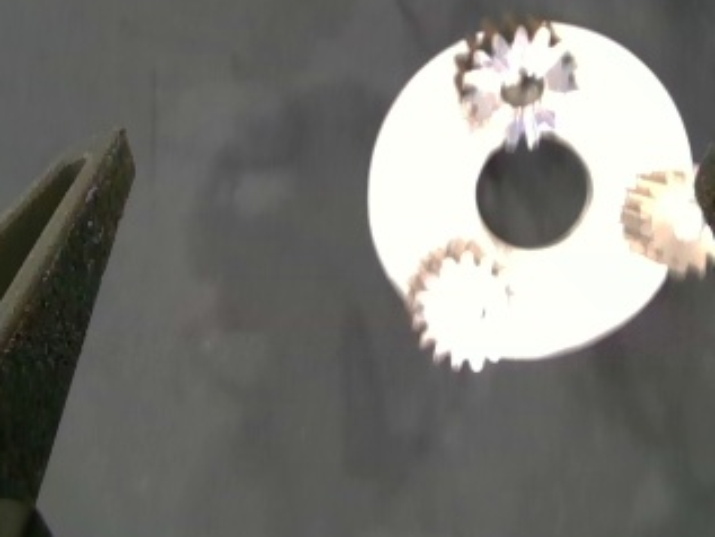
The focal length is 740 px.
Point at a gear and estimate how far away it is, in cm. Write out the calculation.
Position in the image: (666, 231)
Edge pixels: (652, 174), (682, 276)
Span in the image = sqrt((682 - 652)^2 + (276 - 174)^2) = 106 px
Real span: about 4.1 cm
Depth = focal length * real span / span in the image = 740 * 4.1 / 106 = 28.6 cm
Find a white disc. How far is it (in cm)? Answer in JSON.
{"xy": [587, 283], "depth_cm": 31.0}
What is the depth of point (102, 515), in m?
0.311
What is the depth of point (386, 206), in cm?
30.0
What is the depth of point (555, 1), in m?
0.304
